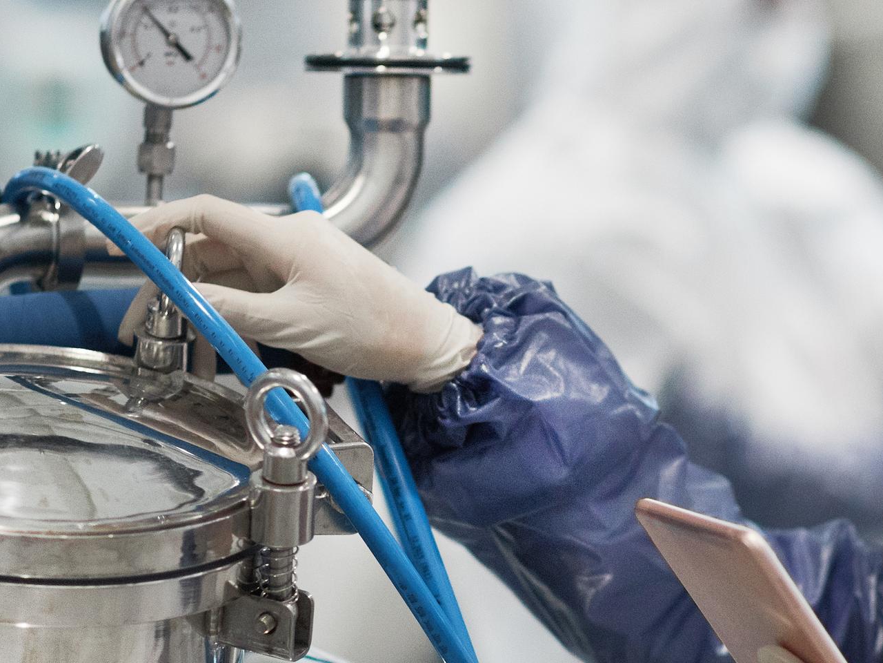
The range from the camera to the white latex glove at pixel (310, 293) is 37.9 inches.
